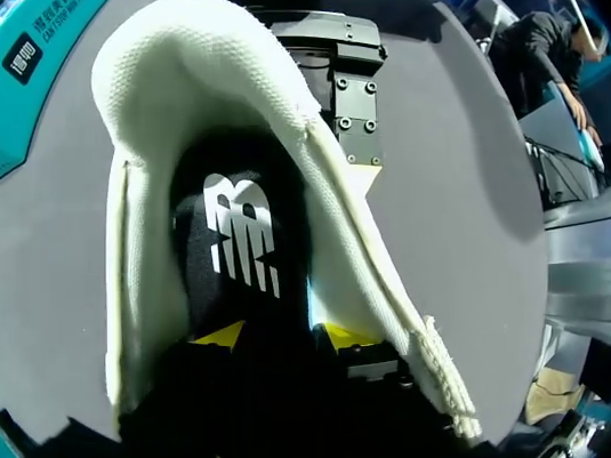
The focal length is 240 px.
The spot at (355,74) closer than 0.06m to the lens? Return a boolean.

False

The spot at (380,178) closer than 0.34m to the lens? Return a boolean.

True

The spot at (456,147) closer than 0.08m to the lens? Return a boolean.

False

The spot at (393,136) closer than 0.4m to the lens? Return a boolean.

True

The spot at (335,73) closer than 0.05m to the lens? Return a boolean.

False

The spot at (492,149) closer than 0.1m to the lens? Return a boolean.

False

